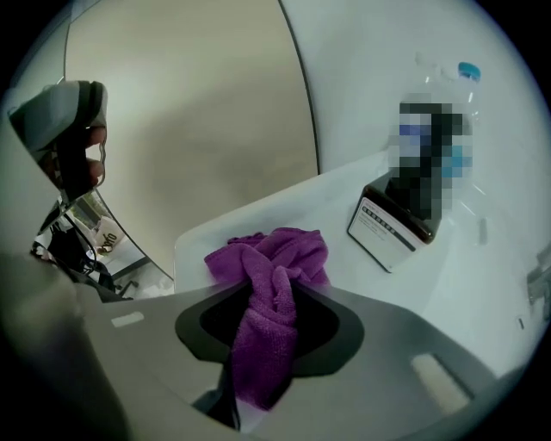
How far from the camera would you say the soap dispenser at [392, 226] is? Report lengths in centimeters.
8.4
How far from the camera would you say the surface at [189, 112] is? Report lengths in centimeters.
30.9
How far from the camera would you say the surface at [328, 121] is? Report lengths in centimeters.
39.4
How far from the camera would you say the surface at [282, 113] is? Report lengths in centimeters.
40.0
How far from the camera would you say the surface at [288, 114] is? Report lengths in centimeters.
40.6
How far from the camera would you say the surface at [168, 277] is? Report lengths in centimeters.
59.3
